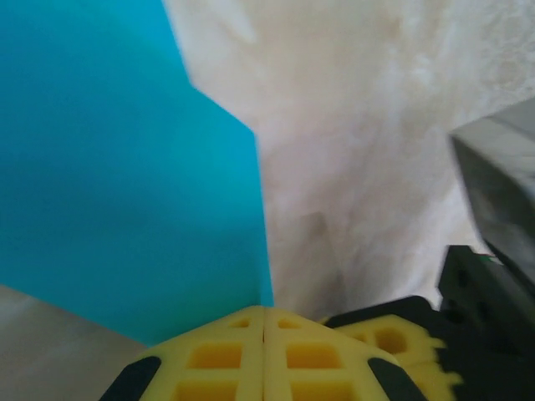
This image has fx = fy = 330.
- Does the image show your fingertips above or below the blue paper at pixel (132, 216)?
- Below.
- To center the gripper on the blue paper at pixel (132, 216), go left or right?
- Left.
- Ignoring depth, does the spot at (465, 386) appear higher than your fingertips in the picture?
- No.
